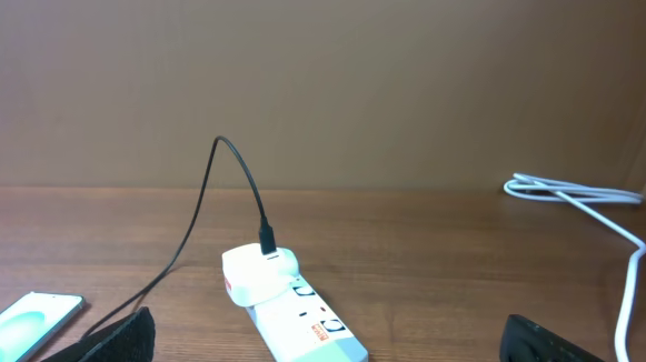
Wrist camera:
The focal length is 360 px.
(1) Find the distance between the phone at (21, 329) and the camera. Answer in millimeters. No need to be exact. Number only.
Solution: 330
(2) Does the phone at (21, 329) appear on the left or right relative to the tool tip?
Solution: left
